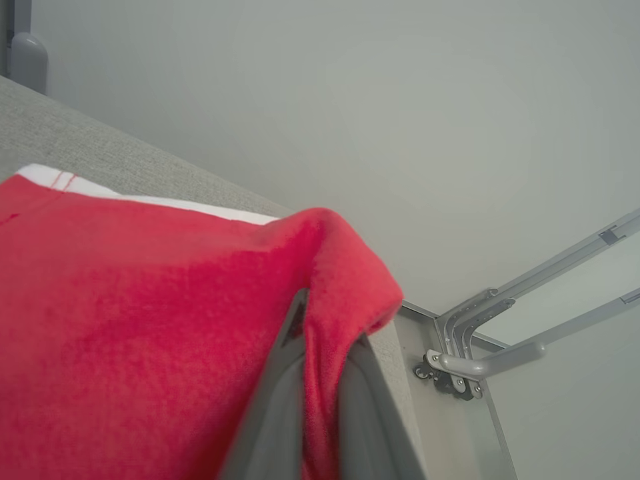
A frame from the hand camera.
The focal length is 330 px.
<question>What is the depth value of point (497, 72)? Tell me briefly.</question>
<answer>43.4 cm, roughly.</answer>
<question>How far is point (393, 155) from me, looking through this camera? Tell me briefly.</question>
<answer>51.7 cm from the camera.</answer>
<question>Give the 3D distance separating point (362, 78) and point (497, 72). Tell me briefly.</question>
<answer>Just about 17.2 cm.</answer>
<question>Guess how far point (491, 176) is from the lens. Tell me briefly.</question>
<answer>Roughly 54.1 cm.</answer>
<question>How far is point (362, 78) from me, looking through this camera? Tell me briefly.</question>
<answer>Roughly 44.2 cm from the viewpoint.</answer>
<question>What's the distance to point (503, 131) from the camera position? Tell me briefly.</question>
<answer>48.8 cm or so.</answer>
